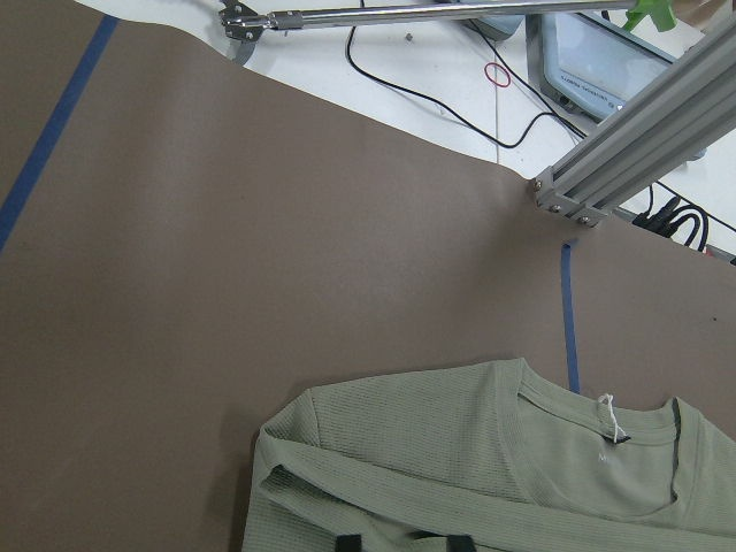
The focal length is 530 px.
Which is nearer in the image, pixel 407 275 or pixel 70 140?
pixel 70 140

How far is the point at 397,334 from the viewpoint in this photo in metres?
0.37

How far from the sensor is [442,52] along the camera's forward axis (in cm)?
70.3

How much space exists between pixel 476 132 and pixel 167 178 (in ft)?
1.40

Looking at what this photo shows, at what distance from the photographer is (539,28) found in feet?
2.61

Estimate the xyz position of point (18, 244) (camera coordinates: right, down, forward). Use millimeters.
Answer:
(-193, -19, 295)

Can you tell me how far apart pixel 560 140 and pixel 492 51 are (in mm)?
160

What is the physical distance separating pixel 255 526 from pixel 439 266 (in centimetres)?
22.1

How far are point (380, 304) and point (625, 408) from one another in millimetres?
221

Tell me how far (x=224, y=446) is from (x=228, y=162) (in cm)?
19.0

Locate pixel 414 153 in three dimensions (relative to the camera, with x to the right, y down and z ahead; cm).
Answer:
(3.9, -10.5, 44.9)

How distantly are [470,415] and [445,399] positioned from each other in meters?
0.02

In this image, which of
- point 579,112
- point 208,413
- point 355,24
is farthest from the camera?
point 579,112

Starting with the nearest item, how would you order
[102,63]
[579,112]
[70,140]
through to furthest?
[70,140]
[102,63]
[579,112]

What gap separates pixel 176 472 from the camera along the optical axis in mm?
280

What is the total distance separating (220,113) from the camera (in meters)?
0.39

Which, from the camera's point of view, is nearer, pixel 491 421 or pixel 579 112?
pixel 491 421

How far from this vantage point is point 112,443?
0.27 metres

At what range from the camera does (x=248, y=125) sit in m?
0.39

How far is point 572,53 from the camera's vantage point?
78.4 cm

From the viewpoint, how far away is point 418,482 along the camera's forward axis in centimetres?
32.7

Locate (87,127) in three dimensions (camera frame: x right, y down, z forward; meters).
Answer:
(-0.179, -0.097, 0.340)

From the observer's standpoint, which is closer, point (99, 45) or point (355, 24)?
point (99, 45)
